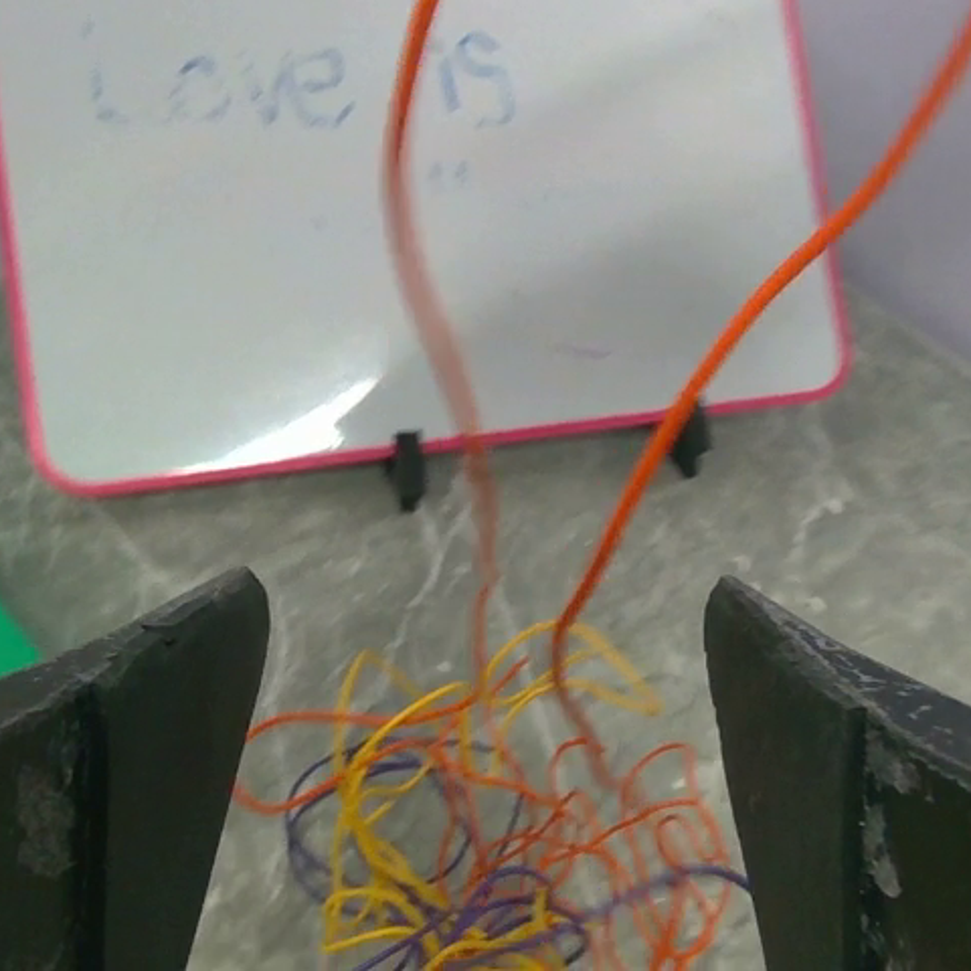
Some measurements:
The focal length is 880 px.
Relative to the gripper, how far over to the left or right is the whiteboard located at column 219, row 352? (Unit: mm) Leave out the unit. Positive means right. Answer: -136
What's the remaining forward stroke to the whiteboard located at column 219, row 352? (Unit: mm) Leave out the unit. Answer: 227
